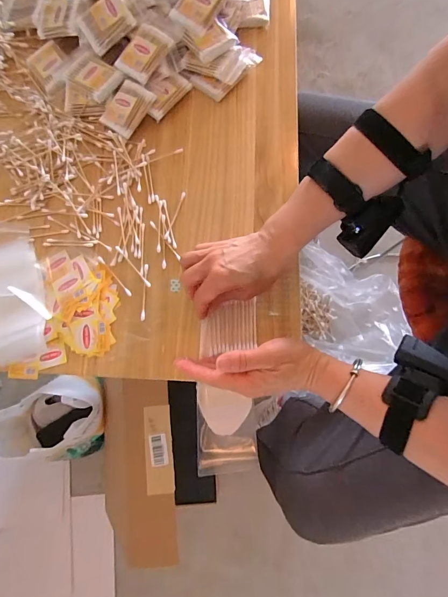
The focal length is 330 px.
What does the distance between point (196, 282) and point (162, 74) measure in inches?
12.78

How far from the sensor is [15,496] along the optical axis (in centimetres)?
106.3

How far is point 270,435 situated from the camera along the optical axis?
0.691 m

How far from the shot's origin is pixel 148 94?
45.2 centimetres

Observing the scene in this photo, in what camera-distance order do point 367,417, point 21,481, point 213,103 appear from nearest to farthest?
1. point 367,417
2. point 213,103
3. point 21,481

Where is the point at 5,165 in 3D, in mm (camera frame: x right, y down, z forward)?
(-329, -204, 474)

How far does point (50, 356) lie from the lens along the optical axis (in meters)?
0.436

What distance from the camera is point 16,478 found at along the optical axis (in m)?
1.073

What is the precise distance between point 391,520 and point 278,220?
14.69 inches

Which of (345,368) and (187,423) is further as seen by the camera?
(187,423)

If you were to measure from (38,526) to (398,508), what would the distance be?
3.611 ft

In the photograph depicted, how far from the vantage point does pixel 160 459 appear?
0.651m

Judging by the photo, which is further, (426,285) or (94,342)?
(426,285)

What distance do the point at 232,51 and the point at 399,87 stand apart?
0.279 m

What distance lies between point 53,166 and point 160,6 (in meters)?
0.283

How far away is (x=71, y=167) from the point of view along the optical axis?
46.5 cm

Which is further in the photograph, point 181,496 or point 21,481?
point 21,481

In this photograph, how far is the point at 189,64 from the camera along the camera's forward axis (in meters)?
0.467

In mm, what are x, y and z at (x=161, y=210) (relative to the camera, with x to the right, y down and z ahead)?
(-89, -128, 455)

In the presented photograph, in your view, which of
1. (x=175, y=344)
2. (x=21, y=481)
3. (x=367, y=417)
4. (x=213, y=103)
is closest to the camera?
(x=367, y=417)

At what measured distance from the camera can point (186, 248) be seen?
1.460 feet

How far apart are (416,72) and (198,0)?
1.103 ft

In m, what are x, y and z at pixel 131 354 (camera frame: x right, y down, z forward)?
(-0.119, 0.065, 0.431)
